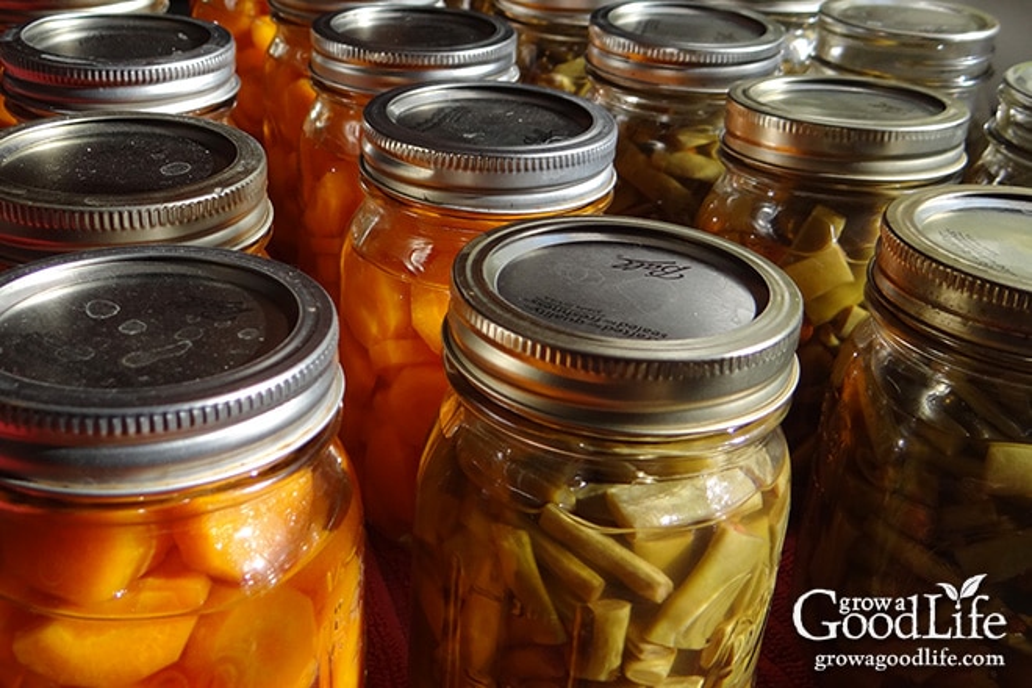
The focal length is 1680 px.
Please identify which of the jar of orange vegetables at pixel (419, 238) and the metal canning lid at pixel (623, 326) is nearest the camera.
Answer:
metal canning lid
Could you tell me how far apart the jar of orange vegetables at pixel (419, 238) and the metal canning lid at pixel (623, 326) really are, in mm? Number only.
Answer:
101
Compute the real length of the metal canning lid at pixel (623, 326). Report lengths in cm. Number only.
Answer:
7.5
